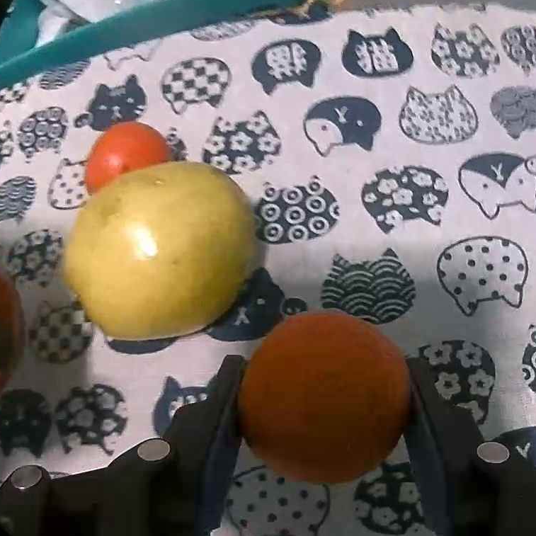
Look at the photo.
Query: In this picture, how far from the camera is the orange at pixel <323, 391>? Use a full sentence.
Result: The picture puts the orange at pixel <323, 391> at a depth of 91 mm.
Query: What width must the gripper clear to close on the orange at pixel <323, 391>? Use a full sentence.
Result: Side to side, the width of the orange at pixel <323, 391> is about 39 mm.
Query: Please compare the cloth at pixel <512, 190> and the green-yellow fruit and say which is nearer to the camera. Use a full sentence.
Result: The nearer to the camera, of the cloth at pixel <512, 190> and the green-yellow fruit, is the green-yellow fruit.
Query: Tell me the distance between the cloth at pixel <512, 190> and the orange at pixel <323, 391>. Use a full sentence.
Result: The real-world distance between the cloth at pixel <512, 190> and the orange at pixel <323, 391> is approximately 153 mm.
